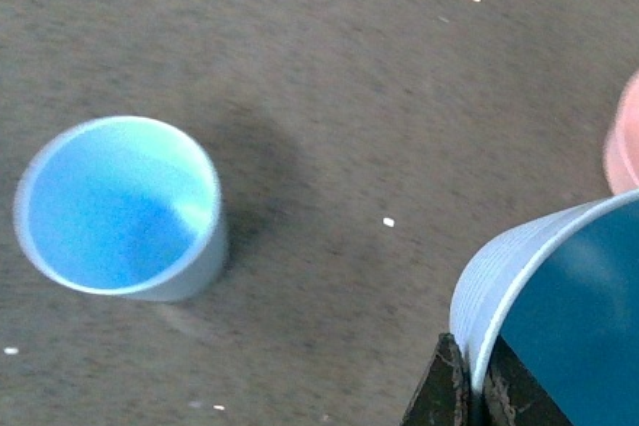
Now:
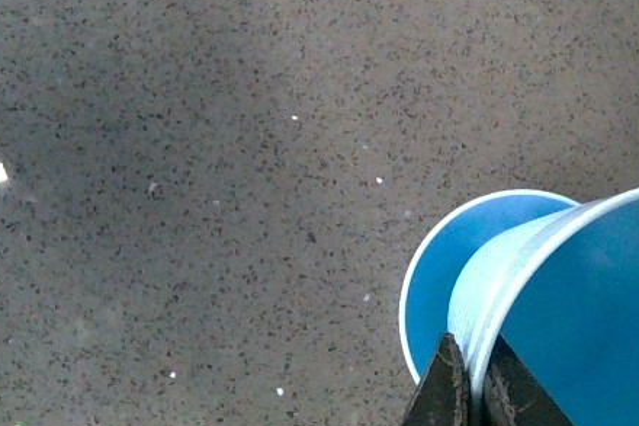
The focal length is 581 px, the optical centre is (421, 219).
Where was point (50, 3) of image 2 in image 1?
out of view
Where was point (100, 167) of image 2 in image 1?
out of view
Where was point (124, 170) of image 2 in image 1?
out of view
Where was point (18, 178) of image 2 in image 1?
out of view
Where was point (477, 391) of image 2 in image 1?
on the gripper
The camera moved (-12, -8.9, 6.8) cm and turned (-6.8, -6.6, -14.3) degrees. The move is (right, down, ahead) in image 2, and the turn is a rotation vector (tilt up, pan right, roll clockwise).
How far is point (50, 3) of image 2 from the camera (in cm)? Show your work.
Match in image 1: out of view, so can't triangulate
Depth by eye ≈ 24.8 cm
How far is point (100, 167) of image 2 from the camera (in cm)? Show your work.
Match in image 1: out of view, so can't triangulate
Depth by eye ≈ 24.1 cm
